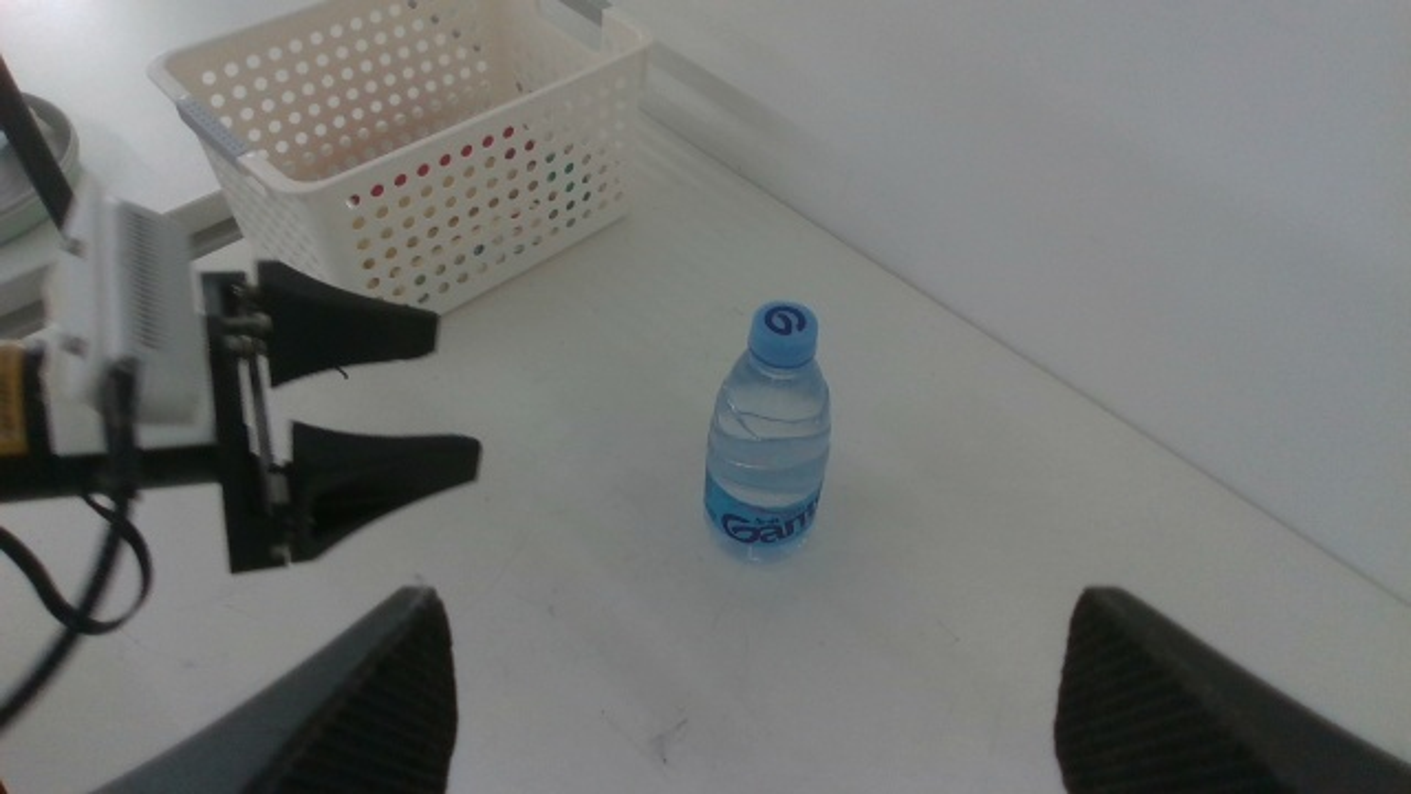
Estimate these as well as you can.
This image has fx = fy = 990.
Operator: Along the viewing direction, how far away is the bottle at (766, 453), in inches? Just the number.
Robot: 19.4
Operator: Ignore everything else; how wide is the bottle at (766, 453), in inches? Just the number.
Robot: 2.4
